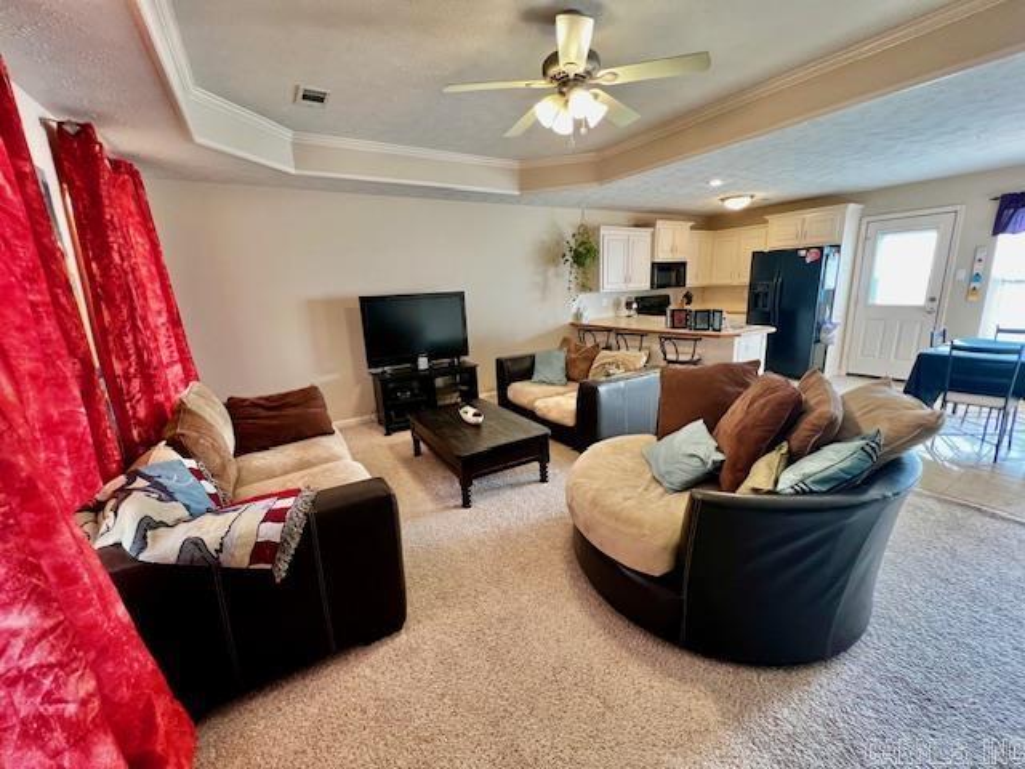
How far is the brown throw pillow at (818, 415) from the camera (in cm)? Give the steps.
Opposite edges: (812, 369), (795, 461)
True span ≈ 37.0 cm
Apparent span = √((812 − 795)² + (461 − 369)²) = 94 px
Focal length ≈ 420 px
Distance from the camera = focal length × true span ÷ apparent span = 420 × 37.0 ÷ 94 = 165.3 cm
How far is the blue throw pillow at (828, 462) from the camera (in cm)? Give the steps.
Opposite edges: (775, 486), (881, 451)
True span ≈ 37.6 cm
Apparent span = √((881 − 775)² + (486 − 451)²) = 112 px
Distance from the camera = focal length × true span ÷ apparent span = 420 × 37.6 ÷ 112 = 141.0 cm
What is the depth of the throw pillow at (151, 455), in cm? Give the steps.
Opposite edges: (129, 468), (180, 455)
True span ≈ 22.3 cm
Apparent span = √((180 − 129)² + (468 − 455)²) = 53 px
Distance from the camera = focal length × true span ÷ apparent span = 420 × 22.3 ÷ 53 = 176.7 cm
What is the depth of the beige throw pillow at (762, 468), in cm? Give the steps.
Opposite edges: (786, 442), (752, 494)
True span ≈ 24.2 cm
Apparent span = √((786 − 752)² + (494 − 442)²) = 62 px
Distance from the camera = focal length × true span ÷ apparent span = 420 × 24.2 ÷ 62 = 163.9 cm
